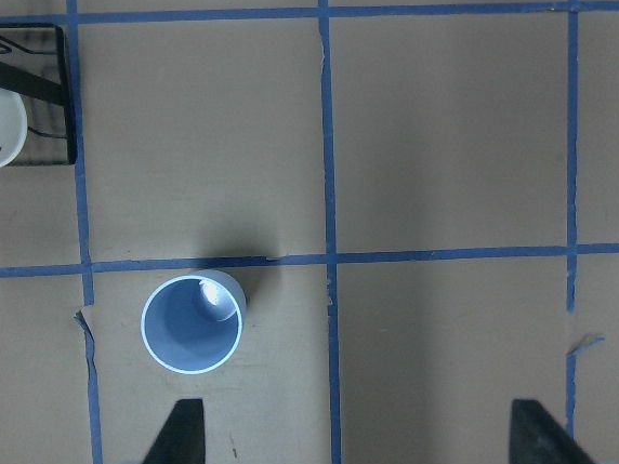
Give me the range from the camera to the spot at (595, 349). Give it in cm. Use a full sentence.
The z-distance from the camera to the spot at (595, 349) is 51.1 centimetres.
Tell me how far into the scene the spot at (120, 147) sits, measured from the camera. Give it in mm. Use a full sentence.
Along the camera's viewing axis, the spot at (120, 147) is 494 millimetres out.
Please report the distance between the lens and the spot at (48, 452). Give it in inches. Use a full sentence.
Looking through the camera, the spot at (48, 452) is about 20.3 inches away.
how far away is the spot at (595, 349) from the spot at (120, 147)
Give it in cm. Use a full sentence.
The Euclidean distance from the spot at (120, 147) to the spot at (595, 349) measures 52.0 centimetres.
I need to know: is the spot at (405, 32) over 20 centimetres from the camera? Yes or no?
yes
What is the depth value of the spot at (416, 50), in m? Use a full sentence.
Along the camera's viewing axis, the spot at (416, 50) is 0.490 metres out.
